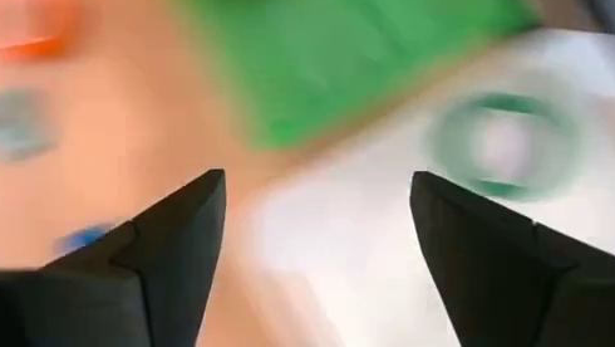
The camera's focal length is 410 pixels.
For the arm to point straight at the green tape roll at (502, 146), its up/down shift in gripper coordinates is 4.8 centimeters down.
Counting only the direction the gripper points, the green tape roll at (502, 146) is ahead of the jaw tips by 13.4 centimeters.
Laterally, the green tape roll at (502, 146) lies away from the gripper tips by 12.5 centimeters to the right.
